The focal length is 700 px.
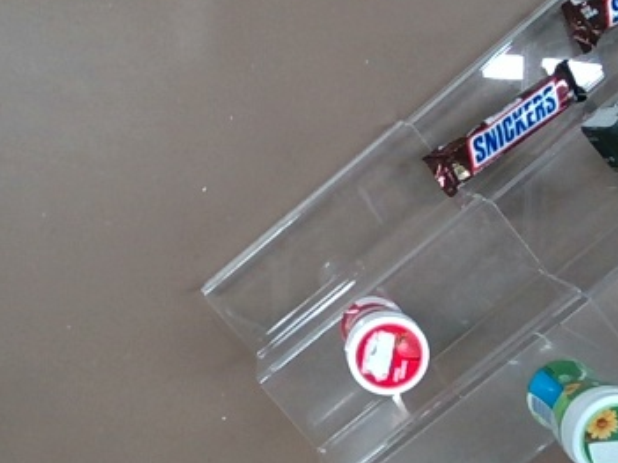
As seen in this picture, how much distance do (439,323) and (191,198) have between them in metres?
0.241

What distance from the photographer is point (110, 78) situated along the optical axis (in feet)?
1.948

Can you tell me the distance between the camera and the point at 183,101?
59.6cm

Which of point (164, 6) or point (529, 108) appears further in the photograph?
point (164, 6)

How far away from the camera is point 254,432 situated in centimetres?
62.2

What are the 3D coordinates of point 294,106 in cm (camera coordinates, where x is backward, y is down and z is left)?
(-59.8, -10.6, 1.2)

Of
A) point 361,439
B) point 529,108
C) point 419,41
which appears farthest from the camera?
point 419,41

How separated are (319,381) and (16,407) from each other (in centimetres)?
27.8

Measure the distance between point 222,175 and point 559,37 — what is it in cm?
29.9

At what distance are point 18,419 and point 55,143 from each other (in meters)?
0.253

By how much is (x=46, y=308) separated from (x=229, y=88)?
25.4 cm

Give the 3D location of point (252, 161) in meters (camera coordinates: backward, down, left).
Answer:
(-0.602, -0.060, 0.049)

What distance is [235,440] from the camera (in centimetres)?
62.3

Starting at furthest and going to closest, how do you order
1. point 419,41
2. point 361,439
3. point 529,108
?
point 419,41 > point 361,439 > point 529,108

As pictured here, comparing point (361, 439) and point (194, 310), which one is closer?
point (361, 439)

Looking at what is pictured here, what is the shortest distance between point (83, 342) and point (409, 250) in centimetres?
29.9

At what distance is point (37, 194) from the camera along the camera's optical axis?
0.603m

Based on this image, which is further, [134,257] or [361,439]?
[134,257]

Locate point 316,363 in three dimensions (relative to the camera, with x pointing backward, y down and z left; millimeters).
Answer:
(-591, 112, -6)

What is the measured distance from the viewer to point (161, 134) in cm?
59.8

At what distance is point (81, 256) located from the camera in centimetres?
60.8

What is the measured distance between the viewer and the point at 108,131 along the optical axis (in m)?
0.598

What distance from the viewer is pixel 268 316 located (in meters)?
0.610
